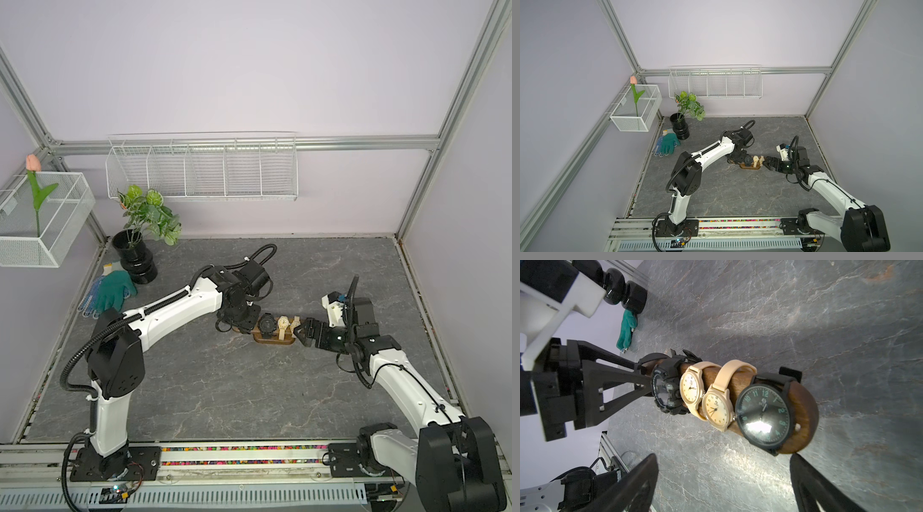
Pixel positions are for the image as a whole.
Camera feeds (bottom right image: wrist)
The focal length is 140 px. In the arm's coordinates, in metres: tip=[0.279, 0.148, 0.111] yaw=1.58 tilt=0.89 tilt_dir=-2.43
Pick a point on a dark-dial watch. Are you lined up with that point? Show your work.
Dark-dial watch: at (762, 412)
Going straight down, the gripper lands at: (774, 439)
Offset right in the picture ≈ 0.024 m, ignoring height (the point only appears left of the landing spot because of the viewpoint)
Offset up in the picture ≈ 0.032 m
Picture right, in the arm's axes = (cos(yaw), sin(yaw)) = (cos(1.58), sin(1.58)) = (-0.009, 1.000)
Picture up, in the arm's axes = (-sin(yaw), cos(yaw)) = (-1.000, -0.009)
Move = offset right × picture right + offset up × picture up = 0.024 × (-0.009, 1.000) + 0.032 × (-1.000, -0.009) = (-0.032, 0.024) m
Target = tip + move = (0.279, 0.148) + (-0.032, 0.024) = (0.247, 0.172) m
Length of the move = √((-0.032)² + 0.024²) = 0.040 m
Lined up (within 0.02 m)? 0.040 ≥ 0.02, so no
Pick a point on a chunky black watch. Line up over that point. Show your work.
Chunky black watch: at (663, 391)
Going straight down, the gripper lands at: (774, 439)
Offset right in the picture ≈ -0.089 m
Offset up in the picture ≈ 0.052 m
Picture right, in the arm's axes = (cos(yaw), sin(yaw)) = (cos(1.58), sin(1.58)) = (-0.009, 1.000)
Picture up, in the arm's axes = (-sin(yaw), cos(yaw)) = (-1.000, -0.009)
Move = offset right × picture right + offset up × picture up = -0.089 × (-0.009, 1.000) + 0.052 × (-1.000, -0.009) = (-0.051, -0.089) m
Target = tip + move = (0.279, 0.148) + (-0.051, -0.089) = (0.228, 0.059) m
Length of the move = √((-0.051)² + (-0.089)²) = 0.103 m
Already lined up (within 0.02 m)? 0.103 ≥ 0.02, so no
